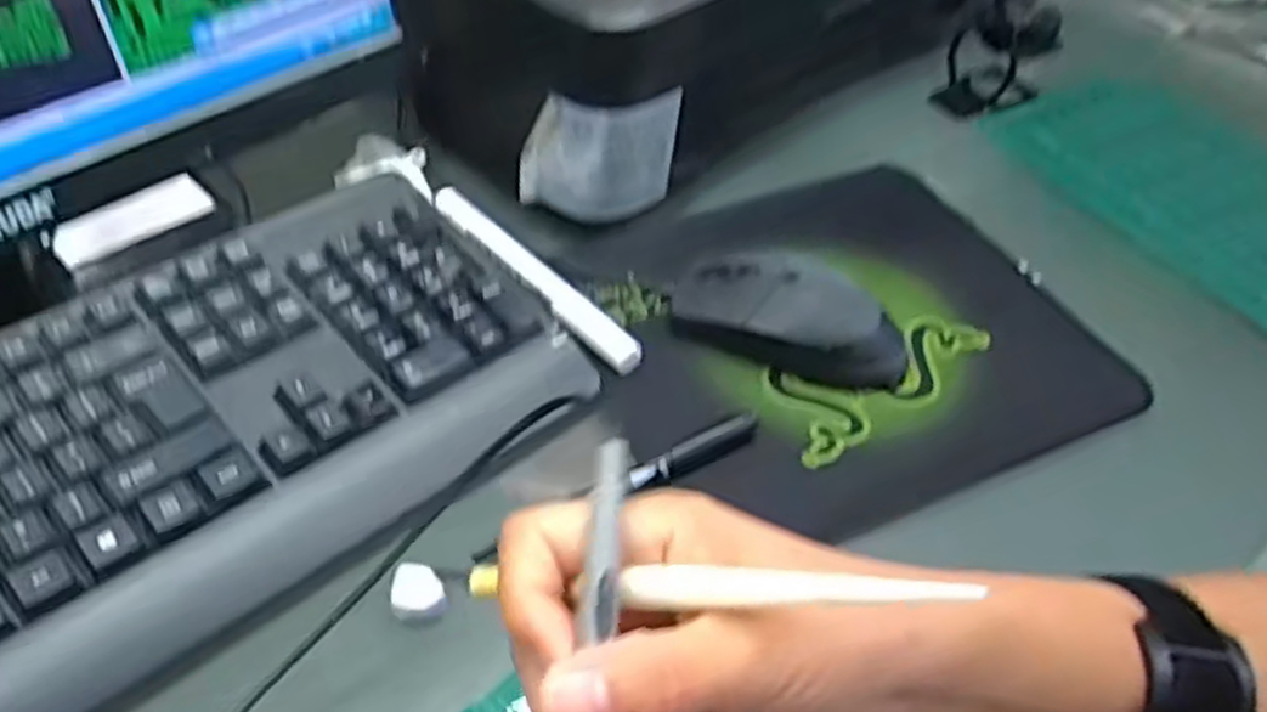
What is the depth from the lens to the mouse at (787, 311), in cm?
44.3
